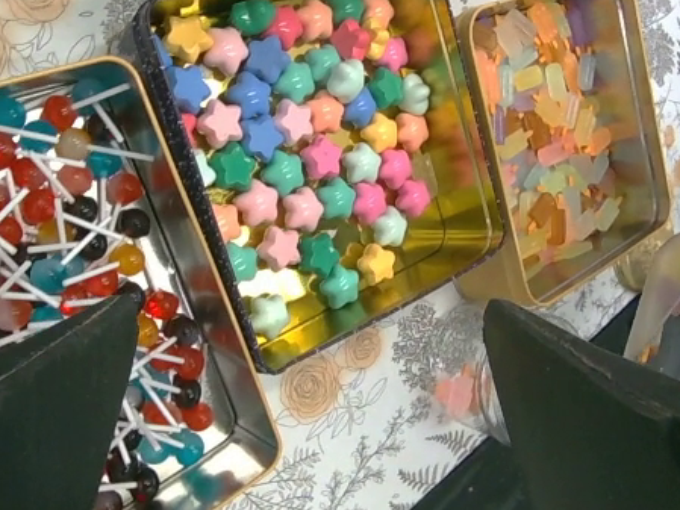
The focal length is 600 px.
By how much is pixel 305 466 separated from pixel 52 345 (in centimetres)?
26.0

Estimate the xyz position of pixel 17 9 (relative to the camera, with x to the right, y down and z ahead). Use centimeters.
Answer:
(-14.0, -10.6, 24.7)

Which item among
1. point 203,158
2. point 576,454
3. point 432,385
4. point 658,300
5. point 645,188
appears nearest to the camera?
point 576,454

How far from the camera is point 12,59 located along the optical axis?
0.25m

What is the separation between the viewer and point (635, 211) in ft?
1.56

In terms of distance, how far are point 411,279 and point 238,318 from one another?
0.383ft

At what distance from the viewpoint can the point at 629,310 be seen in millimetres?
534

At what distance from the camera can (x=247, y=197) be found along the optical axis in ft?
0.97

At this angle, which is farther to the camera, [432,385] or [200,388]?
[432,385]

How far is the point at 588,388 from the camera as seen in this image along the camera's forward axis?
95 millimetres

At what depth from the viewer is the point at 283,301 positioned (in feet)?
1.02

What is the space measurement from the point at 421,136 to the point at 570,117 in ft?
0.52

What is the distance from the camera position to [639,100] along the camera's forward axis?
1.476 feet

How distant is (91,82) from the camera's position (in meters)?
0.24

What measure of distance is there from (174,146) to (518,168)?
265mm

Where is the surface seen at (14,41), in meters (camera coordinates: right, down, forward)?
(-0.140, -0.092, 0.246)

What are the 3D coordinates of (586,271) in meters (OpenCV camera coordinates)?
(0.169, 0.011, 0.413)

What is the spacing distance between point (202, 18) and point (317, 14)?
0.07 meters

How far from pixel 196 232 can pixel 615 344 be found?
0.42 metres

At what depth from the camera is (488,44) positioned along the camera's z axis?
39.6 centimetres

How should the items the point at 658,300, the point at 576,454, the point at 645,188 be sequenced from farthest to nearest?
the point at 645,188
the point at 658,300
the point at 576,454

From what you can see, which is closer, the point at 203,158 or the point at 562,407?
the point at 562,407

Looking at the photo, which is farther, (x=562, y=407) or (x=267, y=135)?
(x=267, y=135)
